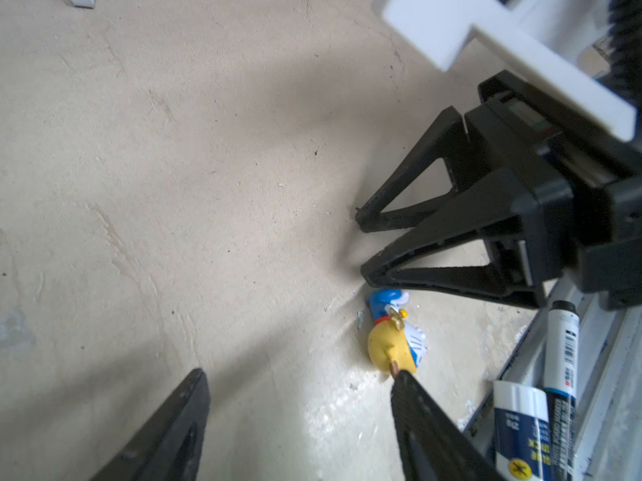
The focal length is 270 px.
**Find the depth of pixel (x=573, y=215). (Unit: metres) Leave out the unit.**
0.09

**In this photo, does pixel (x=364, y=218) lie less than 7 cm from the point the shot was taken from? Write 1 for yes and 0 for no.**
0

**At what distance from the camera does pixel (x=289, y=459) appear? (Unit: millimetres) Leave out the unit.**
131

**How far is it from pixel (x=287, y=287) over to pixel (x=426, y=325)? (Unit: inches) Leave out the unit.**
4

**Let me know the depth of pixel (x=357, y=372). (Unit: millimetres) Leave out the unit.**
155

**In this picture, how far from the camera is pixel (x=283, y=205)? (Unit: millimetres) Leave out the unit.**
173

